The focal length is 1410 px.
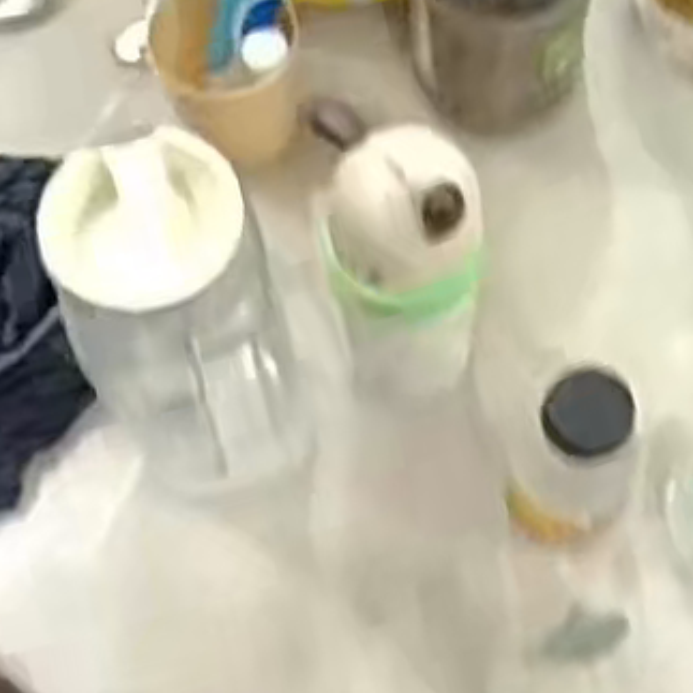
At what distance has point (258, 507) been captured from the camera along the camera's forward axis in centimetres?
73.1

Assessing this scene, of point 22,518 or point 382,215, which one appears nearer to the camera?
point 382,215

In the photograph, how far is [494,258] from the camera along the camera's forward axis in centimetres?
80.5

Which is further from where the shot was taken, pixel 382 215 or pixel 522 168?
pixel 522 168

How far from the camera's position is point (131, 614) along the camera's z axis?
0.734 m

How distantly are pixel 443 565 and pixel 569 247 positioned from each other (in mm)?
191

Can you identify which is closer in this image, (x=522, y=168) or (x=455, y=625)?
(x=455, y=625)

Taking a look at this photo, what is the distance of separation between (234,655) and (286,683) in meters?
0.030

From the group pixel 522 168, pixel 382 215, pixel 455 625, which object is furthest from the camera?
pixel 522 168

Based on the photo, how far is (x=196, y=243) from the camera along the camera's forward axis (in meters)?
0.553

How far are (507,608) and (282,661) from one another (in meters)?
0.115

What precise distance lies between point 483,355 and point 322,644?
178mm

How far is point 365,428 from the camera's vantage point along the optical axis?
2.445 feet

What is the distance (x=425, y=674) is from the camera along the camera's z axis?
0.711m

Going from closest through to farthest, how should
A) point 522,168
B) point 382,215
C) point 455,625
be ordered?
point 382,215, point 455,625, point 522,168

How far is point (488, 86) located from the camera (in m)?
0.790

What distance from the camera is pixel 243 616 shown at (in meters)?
0.727

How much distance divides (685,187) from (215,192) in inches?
13.65

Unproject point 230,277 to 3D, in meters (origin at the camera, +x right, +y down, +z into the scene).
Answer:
(-0.045, -0.027, 0.560)

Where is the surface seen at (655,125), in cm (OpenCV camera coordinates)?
(18.1, -13.0, 81.1)

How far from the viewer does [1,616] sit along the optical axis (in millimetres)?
737

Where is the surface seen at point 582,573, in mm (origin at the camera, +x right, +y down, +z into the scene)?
(121, 117, 723)

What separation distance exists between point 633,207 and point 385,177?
0.255m
